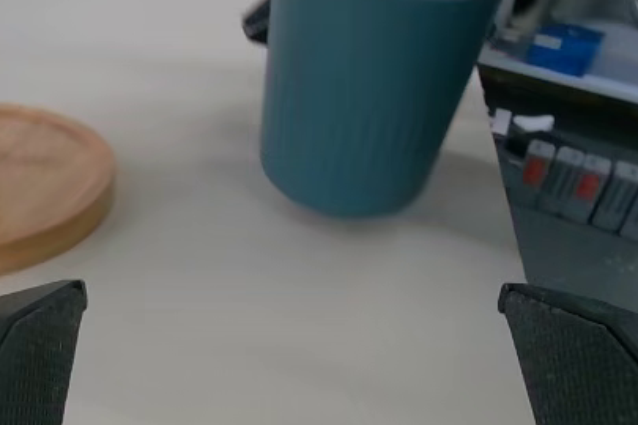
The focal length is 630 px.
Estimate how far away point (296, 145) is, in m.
0.239
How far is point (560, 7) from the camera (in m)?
0.332
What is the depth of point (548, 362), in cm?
8.7
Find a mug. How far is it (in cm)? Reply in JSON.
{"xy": [334, 115], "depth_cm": 22.3}
